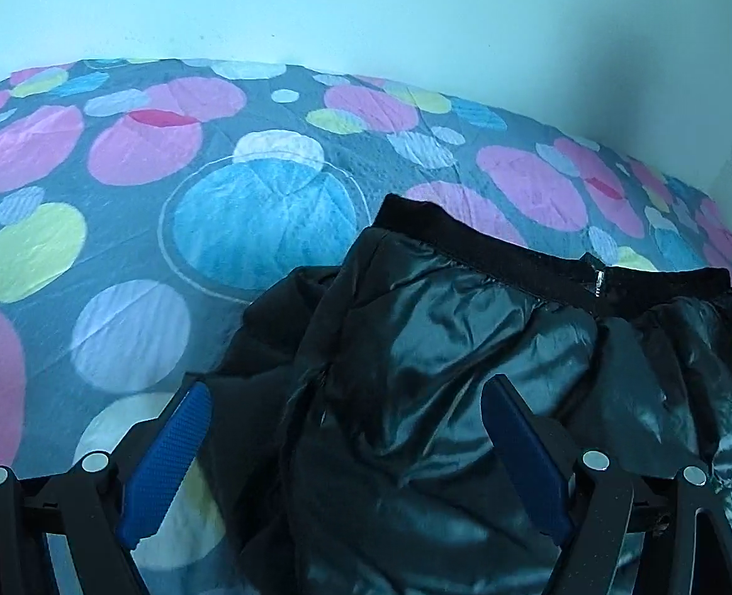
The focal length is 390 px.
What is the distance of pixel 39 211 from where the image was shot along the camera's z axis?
0.229 m

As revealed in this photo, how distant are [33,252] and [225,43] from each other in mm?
422

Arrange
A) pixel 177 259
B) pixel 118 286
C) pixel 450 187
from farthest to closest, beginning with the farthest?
1. pixel 450 187
2. pixel 177 259
3. pixel 118 286

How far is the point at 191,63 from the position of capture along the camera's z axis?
437 millimetres

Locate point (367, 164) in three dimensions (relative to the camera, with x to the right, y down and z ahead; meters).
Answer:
(0.002, -0.125, 0.353)

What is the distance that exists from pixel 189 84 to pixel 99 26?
0.234 meters

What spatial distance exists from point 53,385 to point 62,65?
0.569 m

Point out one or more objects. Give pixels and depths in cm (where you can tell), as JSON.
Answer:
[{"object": "shiny black padded jacket", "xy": [447, 376]}, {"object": "spotted cover", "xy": [31, 225], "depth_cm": 21.9}]

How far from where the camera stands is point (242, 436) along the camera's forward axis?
0.150 meters

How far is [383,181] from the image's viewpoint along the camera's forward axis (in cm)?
34.2

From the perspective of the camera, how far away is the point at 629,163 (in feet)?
2.010

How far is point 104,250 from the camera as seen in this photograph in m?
0.226

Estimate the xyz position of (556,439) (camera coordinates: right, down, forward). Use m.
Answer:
(0.045, 0.034, 0.080)

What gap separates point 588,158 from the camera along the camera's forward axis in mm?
543

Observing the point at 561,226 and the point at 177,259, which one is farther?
the point at 561,226

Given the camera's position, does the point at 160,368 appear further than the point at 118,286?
No

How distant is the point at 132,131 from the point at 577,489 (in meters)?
0.423

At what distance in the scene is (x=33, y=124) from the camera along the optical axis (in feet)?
0.944
